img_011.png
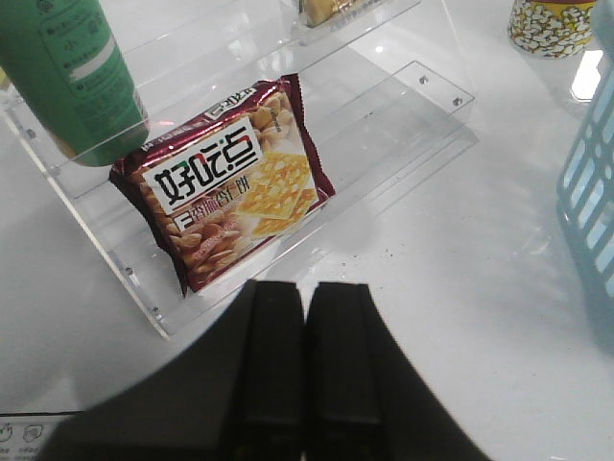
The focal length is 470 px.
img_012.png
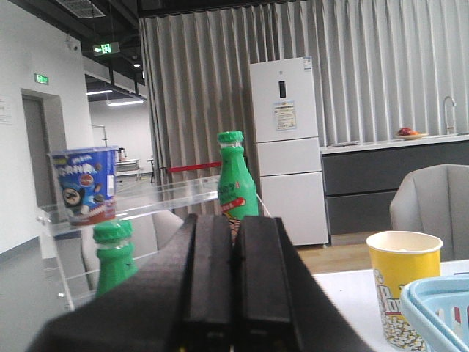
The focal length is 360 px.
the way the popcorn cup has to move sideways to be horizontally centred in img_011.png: left.
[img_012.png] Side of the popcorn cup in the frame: left.
